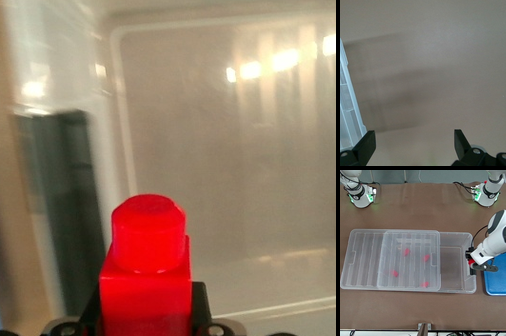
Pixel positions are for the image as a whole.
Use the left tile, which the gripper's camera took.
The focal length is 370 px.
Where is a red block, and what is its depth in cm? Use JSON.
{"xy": [145, 293], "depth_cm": 12.3}
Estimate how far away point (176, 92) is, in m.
0.349
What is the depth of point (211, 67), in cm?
34.8
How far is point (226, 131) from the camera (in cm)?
36.3
